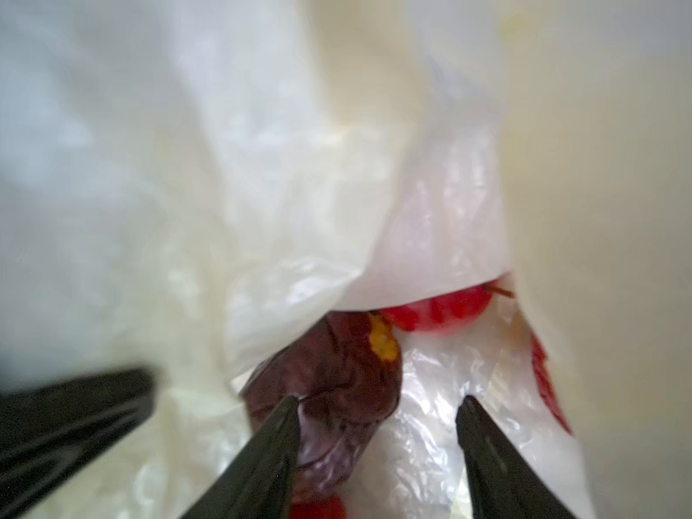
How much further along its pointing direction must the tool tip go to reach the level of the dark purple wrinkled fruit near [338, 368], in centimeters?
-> 1.5 centimeters.
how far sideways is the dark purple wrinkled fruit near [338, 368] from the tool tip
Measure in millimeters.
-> 16 millimeters to the left.
